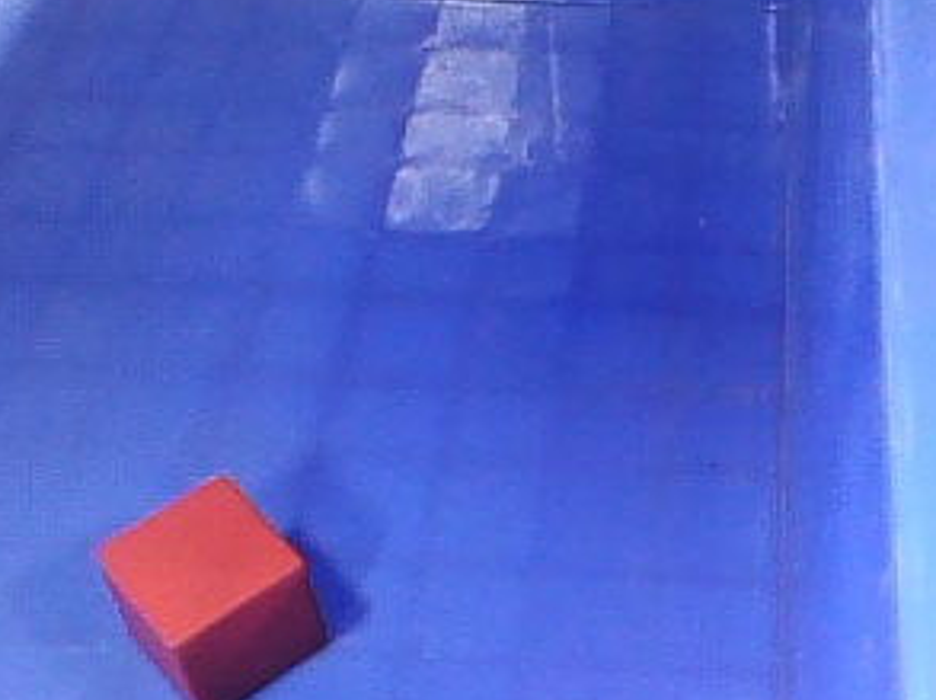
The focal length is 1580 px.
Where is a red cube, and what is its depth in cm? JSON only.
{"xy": [212, 589], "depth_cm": 36.3}
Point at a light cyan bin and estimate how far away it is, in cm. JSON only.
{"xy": [439, 132], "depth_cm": 52.5}
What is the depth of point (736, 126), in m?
0.528
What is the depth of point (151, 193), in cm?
50.5
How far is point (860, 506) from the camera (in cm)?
24.5
